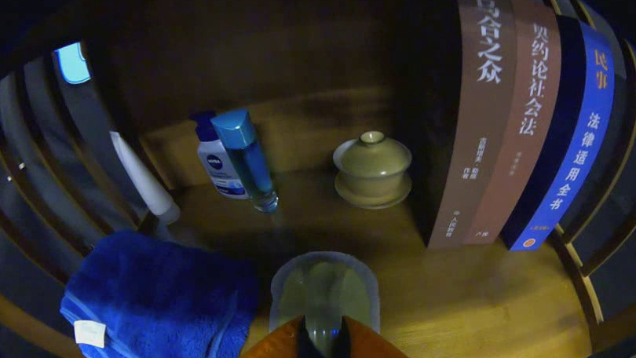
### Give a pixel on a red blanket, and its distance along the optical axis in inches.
no red blanket in this image

### Quick one: depth of the white tube? Report lengths in inches. Leave out the unit.
11

### Give the pixel coordinates of a lidded tea bowl.
(372, 170)

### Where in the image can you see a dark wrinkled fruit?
not found

### Find a folded blue towel. Give the pixel, then the depth in inches.
(155, 310), 6 inches

### Point to the tabletop.
(485, 318)

